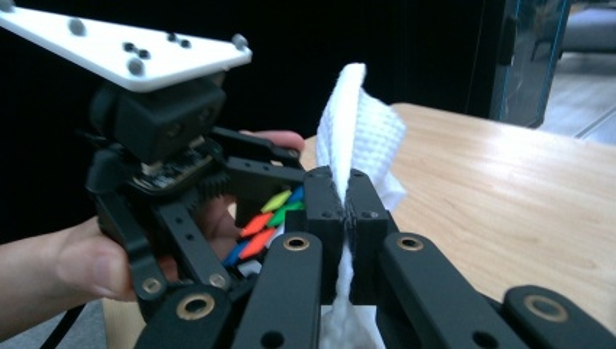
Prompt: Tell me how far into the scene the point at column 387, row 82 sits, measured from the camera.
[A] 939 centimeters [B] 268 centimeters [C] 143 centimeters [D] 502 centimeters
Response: C

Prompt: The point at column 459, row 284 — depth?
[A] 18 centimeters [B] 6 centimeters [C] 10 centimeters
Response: B

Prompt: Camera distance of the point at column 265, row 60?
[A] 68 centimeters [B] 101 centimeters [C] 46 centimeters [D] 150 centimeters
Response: B

